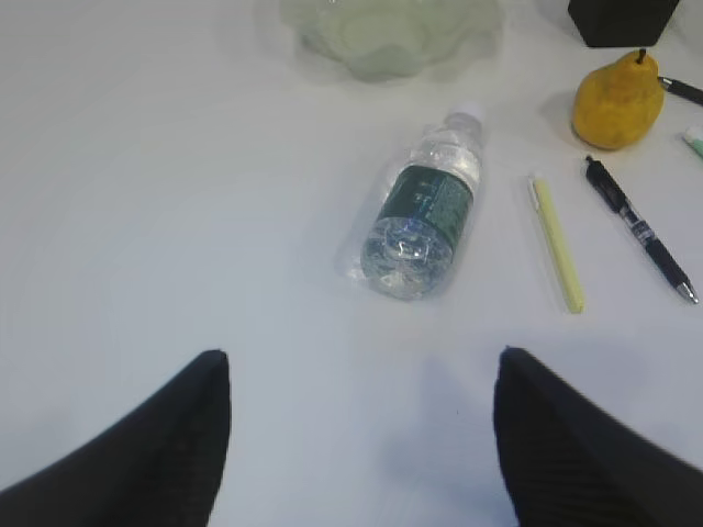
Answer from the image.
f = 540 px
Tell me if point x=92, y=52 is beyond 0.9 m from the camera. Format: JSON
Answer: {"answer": false}
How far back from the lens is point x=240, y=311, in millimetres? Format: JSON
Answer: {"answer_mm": 384}
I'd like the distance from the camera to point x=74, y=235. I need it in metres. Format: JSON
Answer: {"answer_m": 0.42}
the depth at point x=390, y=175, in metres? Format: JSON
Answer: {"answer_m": 0.46}
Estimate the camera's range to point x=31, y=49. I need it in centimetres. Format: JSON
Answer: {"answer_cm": 55}
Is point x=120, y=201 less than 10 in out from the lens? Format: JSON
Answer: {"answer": false}
